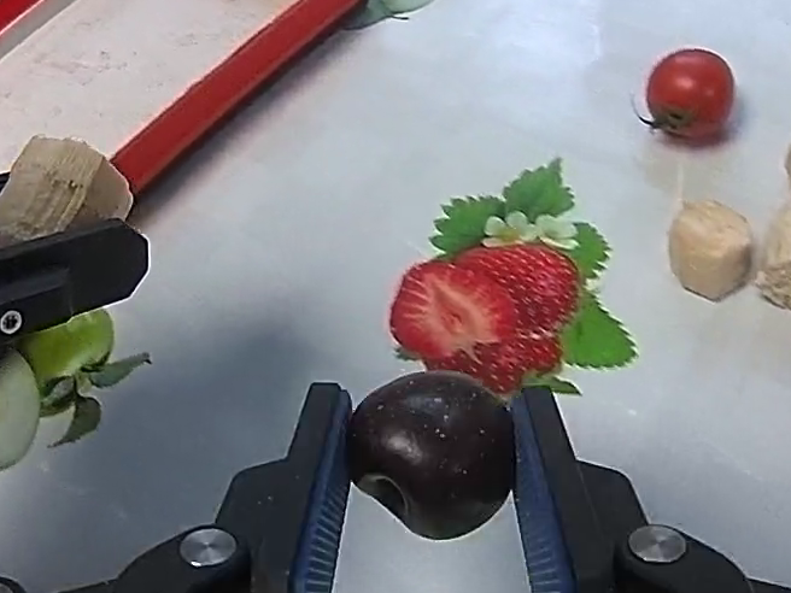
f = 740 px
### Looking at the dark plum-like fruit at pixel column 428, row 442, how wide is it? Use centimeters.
About 2.8 centimeters

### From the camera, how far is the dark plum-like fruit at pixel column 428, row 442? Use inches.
About 4.3 inches

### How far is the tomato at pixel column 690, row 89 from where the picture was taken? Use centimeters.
About 23.4 centimeters

